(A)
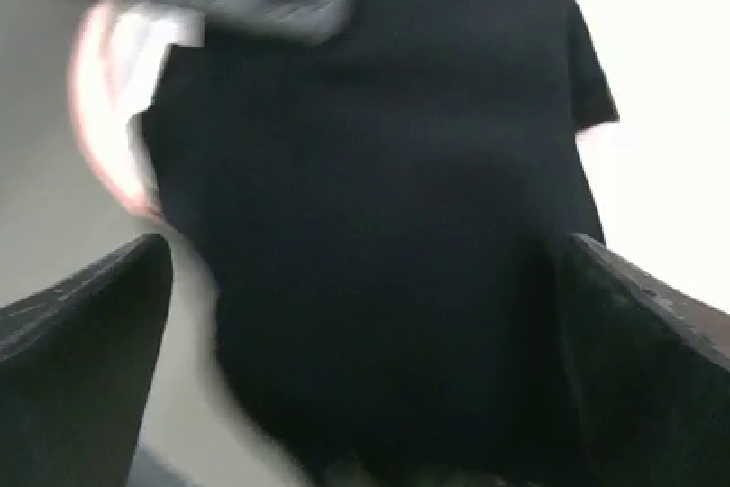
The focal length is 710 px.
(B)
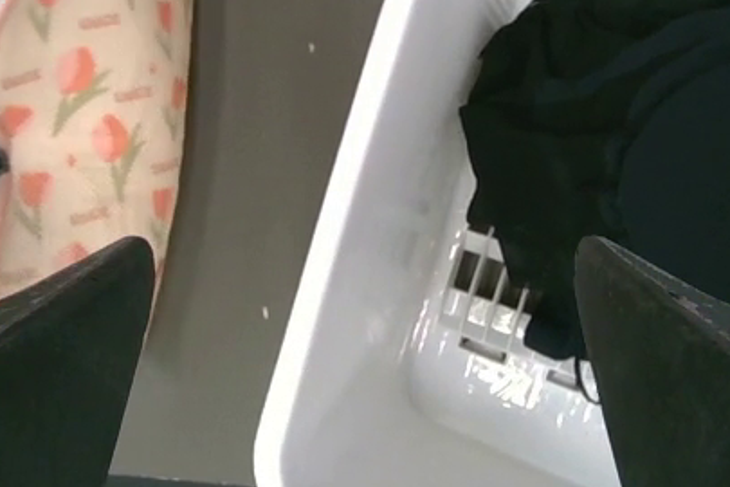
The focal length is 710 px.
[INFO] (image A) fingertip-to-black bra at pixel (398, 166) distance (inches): 1
